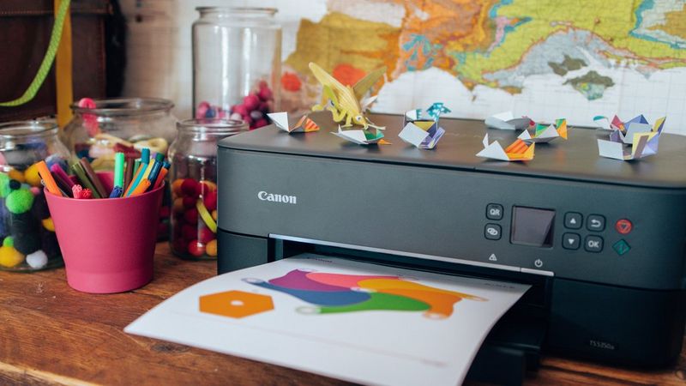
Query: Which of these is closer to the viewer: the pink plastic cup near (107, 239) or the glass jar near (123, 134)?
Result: The pink plastic cup
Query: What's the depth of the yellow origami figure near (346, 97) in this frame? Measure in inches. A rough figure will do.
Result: 51 in
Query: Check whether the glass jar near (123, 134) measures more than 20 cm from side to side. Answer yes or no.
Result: No
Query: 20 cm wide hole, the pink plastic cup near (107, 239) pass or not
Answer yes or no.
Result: Yes
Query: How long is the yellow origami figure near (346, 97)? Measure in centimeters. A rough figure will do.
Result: 11 cm
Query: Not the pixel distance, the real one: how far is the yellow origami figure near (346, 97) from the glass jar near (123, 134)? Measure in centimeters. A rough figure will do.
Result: 31 cm
